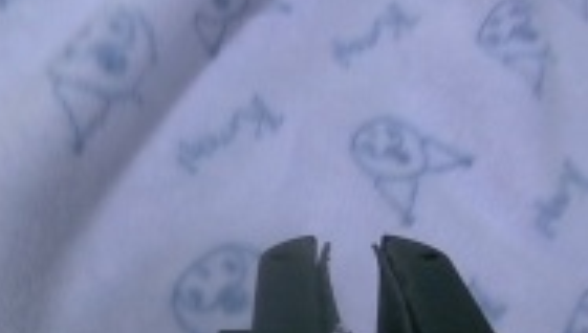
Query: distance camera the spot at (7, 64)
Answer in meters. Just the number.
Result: 0.13
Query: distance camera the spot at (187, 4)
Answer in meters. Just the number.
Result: 0.15
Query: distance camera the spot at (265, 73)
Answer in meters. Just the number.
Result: 0.16
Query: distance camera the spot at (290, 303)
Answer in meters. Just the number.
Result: 0.08
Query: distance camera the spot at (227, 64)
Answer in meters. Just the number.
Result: 0.15
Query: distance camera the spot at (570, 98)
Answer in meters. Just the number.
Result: 0.18
